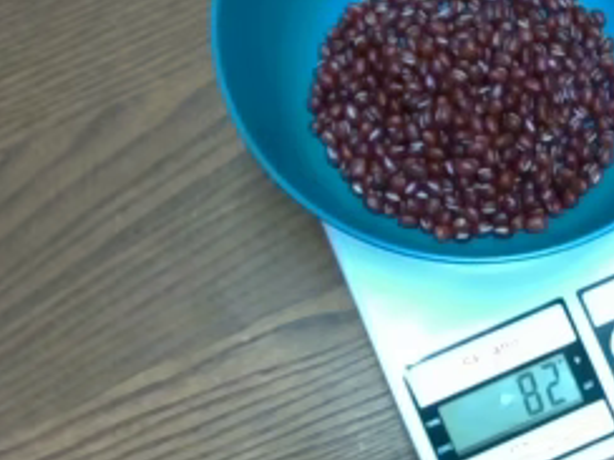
[request] closest to cam between the surface at (456, 219) and the surface at (182, 224)?
[reply] the surface at (456, 219)
[request] The surface at (56, 152) vs the surface at (338, 413), which is nearer the lens?
[reply] the surface at (338, 413)
[request] Pick the farther one: the surface at (348, 197) or the surface at (106, 395).
[reply] the surface at (106, 395)
[request] How far back from the lens is the surface at (164, 245) (cm)?
[reply] 36.3 centimeters
[request] The surface at (456, 219) to the surface at (106, 395), how far (cm)?
[reply] 16.3 centimeters
